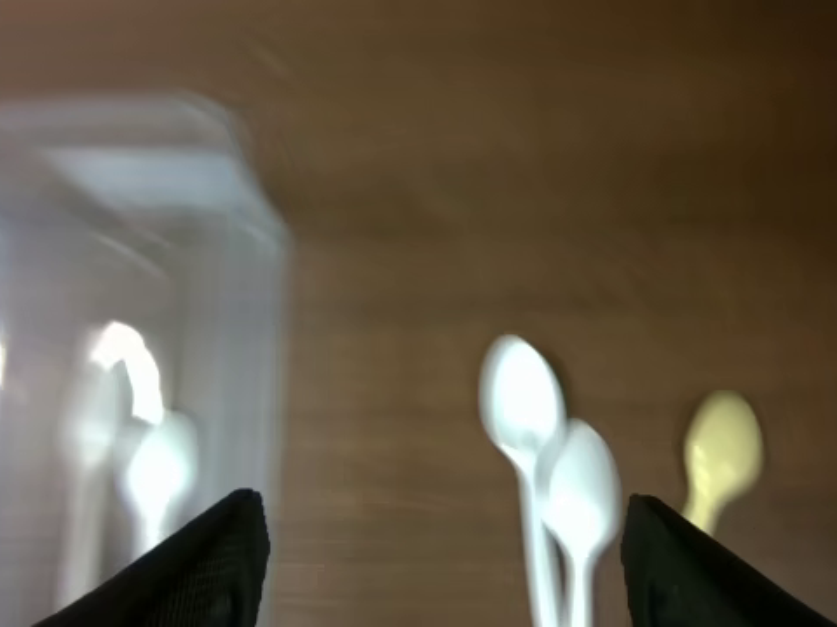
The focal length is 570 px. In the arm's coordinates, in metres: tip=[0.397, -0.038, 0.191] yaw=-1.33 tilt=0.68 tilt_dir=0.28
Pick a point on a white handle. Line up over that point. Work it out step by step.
White handle: at (539, 547)
Going straight down, the gripper lands at: (455, 478)
Offset right in the picture: about 0.042 m
Offset up in the picture: about -0.033 m
Picture right, in the arm's axes = (cos(yaw), sin(yaw)) = (cos(-1.33), sin(-1.33)) = (0.238, -0.971)
Picture up, in the arm's axes = (-sin(yaw), cos(yaw)) = (0.971, 0.238)
Move = offset right * picture right + offset up * picture up = 0.042 * (0.238, -0.971) + (-0.033) * (0.971, 0.238) = (-0.022, -0.049) m
Target = tip + move = (0.397, -0.038) + (-0.022, -0.049) = (0.375, -0.087) m
Distance to move = sqrt((-0.022)^2 + (-0.049)^2) = 0.054 m
Lined up before moving (within 0.02 m)? 0.054 >= 0.02, so no
